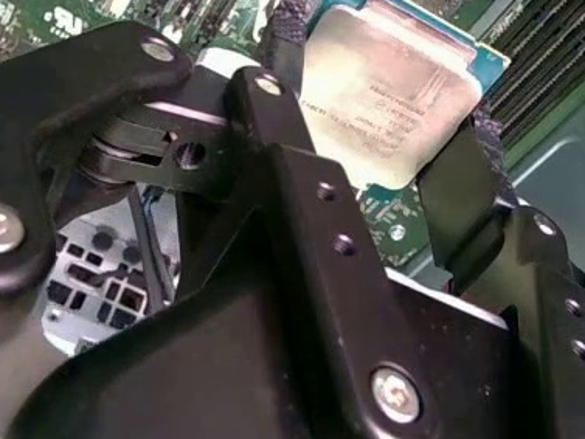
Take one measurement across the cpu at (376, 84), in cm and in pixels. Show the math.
Real size ≈ 4.3 cm
Opposite edges: (306, 37), (452, 135)
Size in the image = √((452 - 306)² + (135 - 37)²) = 176 px
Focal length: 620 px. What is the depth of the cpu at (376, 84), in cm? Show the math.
Depth = focal length · real size / size in the image = 620 · 4.3 / 176 = 15.1 cm
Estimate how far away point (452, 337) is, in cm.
8.5
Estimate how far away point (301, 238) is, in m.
0.08
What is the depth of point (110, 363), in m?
0.06
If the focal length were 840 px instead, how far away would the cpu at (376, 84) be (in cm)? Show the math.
Depth = focal length · real size / size in the image = 840 · 4.3 / 176 = 20.5 cm
